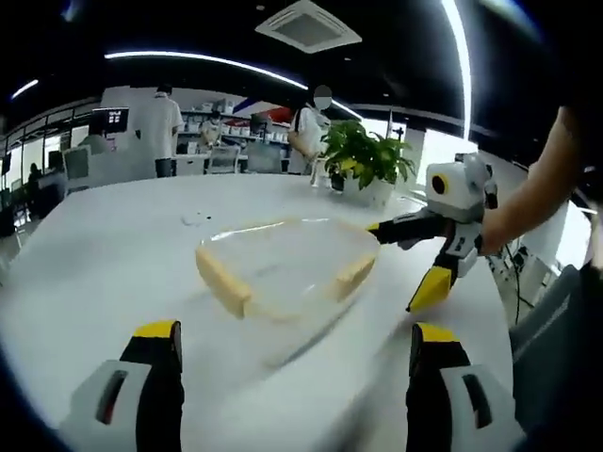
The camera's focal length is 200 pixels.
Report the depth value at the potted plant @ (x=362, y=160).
about 0.640 metres
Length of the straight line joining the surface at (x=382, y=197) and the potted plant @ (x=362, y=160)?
about 0.155 metres
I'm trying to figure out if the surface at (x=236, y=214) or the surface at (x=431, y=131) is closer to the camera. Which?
the surface at (x=236, y=214)
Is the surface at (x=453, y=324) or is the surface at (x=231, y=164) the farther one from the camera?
the surface at (x=231, y=164)
